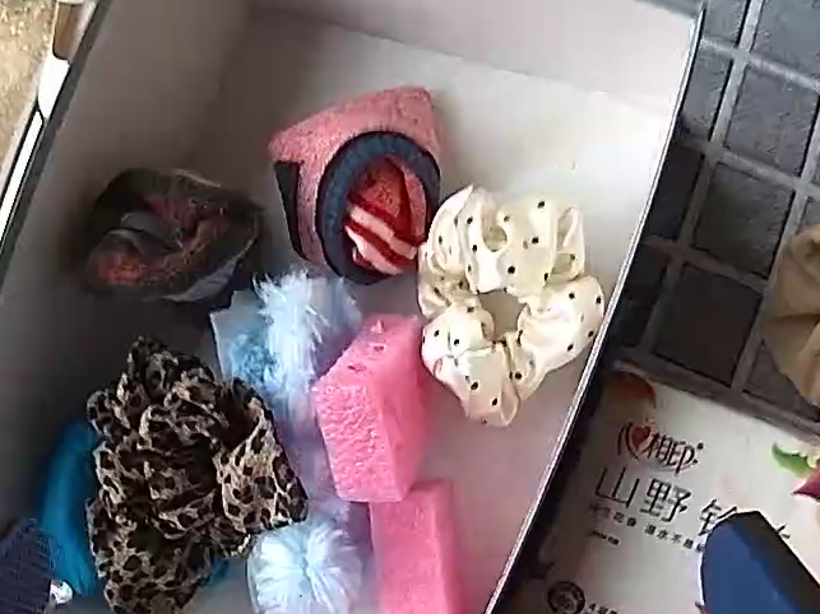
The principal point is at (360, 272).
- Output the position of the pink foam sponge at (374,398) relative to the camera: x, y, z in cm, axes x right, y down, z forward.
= 0.1, 3.5, 24.9
